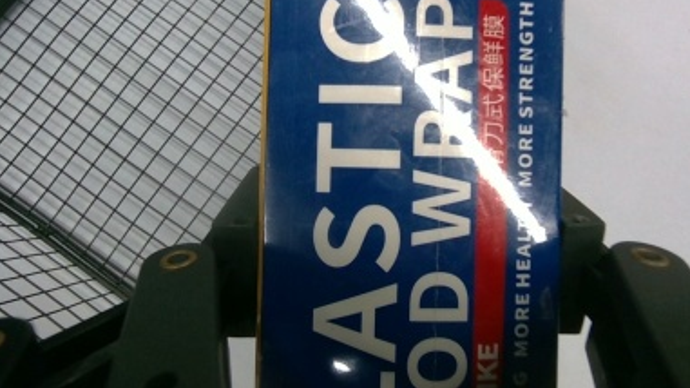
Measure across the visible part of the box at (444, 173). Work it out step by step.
True size ≈ 5.3 cm
Endpoints: (263, 172), (560, 175)
Size in pixels = √((560 - 263)² + (175 - 172)²) = 297 px
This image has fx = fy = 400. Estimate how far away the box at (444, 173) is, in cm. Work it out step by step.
Depth = focal length · true size / size in pixels = 400 · 5.3 / 297 = 7.1 cm
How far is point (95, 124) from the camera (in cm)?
22.8
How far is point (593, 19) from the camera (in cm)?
24.7
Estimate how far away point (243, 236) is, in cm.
7.4
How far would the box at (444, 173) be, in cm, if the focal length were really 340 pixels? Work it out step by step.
Depth = focal length · true size / size in pixels = 340 · 5.3 / 297 = 6.1 cm
